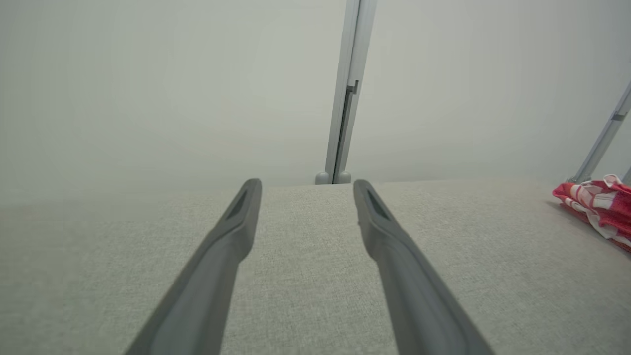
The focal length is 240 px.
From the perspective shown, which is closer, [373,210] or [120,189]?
[373,210]

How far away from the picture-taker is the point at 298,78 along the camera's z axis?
22.39 inches

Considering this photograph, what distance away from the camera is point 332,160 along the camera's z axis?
2.281 feet

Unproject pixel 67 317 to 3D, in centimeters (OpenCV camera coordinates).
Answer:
(-19.0, 11.3, 17.4)

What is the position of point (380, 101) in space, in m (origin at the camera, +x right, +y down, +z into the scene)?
(0.178, -0.186, 0.639)

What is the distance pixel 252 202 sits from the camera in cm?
9.0

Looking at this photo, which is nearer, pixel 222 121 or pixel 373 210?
pixel 373 210

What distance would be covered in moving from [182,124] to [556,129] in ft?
3.887

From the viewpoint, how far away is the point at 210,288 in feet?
0.204

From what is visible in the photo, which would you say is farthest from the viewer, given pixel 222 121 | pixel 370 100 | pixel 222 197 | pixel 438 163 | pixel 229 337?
pixel 438 163

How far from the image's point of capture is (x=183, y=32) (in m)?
0.479

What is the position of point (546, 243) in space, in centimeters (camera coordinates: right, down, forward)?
(30.6, 9.5, 30.3)

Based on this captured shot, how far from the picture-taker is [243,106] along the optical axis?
1.877 feet

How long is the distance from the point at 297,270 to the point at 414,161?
2.074 ft

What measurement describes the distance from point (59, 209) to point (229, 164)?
1.175ft

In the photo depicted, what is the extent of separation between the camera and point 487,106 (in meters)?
0.707

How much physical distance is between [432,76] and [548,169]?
692 millimetres

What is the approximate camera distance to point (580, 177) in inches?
35.59

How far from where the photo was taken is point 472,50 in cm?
61.6

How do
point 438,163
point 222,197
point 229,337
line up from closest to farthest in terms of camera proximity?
point 229,337 → point 222,197 → point 438,163

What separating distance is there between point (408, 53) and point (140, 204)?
641 millimetres

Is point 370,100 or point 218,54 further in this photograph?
point 370,100

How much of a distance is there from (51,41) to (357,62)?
2.083ft
